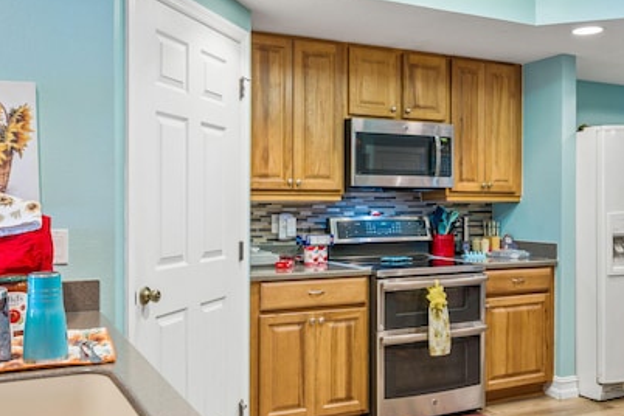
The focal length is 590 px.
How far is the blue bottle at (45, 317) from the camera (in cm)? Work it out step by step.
Opposite edges: (45, 272), (45, 362)
True size ≈ 20.7 cm
Apparent size = 362 − 272 = 90 px
Distance from the camera = focal length × true size ÷ apparent size = 590 × 20.7 ÷ 90 = 135.7 cm
